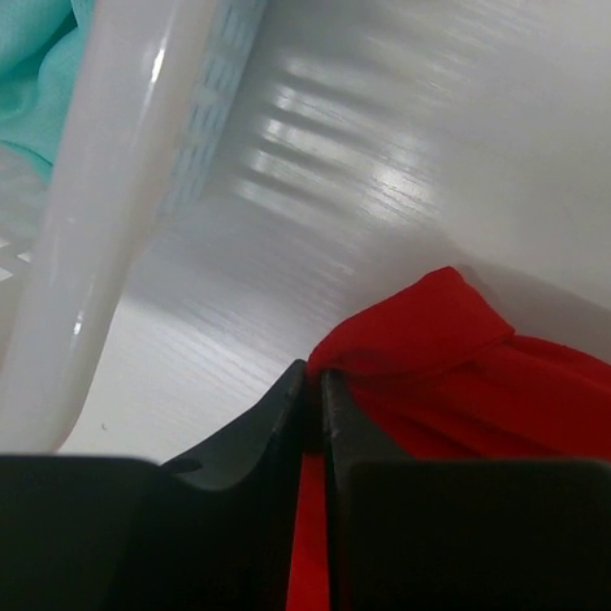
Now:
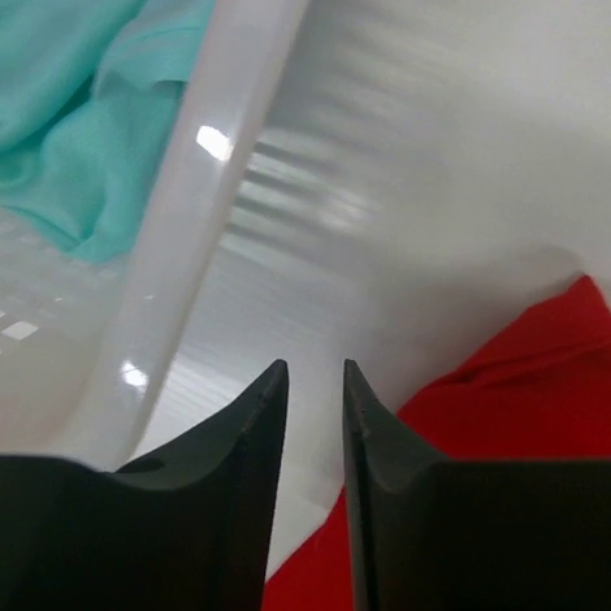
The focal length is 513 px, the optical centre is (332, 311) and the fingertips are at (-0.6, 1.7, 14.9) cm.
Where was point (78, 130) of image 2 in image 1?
[76, 54]
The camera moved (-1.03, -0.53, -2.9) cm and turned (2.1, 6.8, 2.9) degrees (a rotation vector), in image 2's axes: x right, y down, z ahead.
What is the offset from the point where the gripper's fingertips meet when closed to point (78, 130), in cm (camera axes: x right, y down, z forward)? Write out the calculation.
In image 1: (76, 54)
Lens distortion: small
Corrected for the turn = (76, 54) rotated by (-2.1, -6.8, -2.9) degrees = (-13, 75)
Disparity in x = -13 - 78 = -91 px
Pixels from centre = -13 - 332 = -345 px
Depth = (focal length * move right - pixels from centre * move ahead) / disparity = (513 * (-1.03) - (-345) * (-2.9)) / (-91) = (-528.39 - 1000.5) / (-91) = -1528.89 / (-91) = 16.8 cm
Right of the camera = (x - centre x) * depth / focal length = (78 - 332) * 16.8 / 513 = -8.3 cm
Down from the camera = (y - centre y) * depth / focal length = (130 - 311) * 16.8 / 513 = -5.9 cm
From the fingertips = (right, down, depth) - fingertips = (-8.3, -5.9, 16.8) - (-0.6, 1.7, 14.9) = (-7.7, -7.6, 1.9) cm
Is that point where the fingertips would close? no
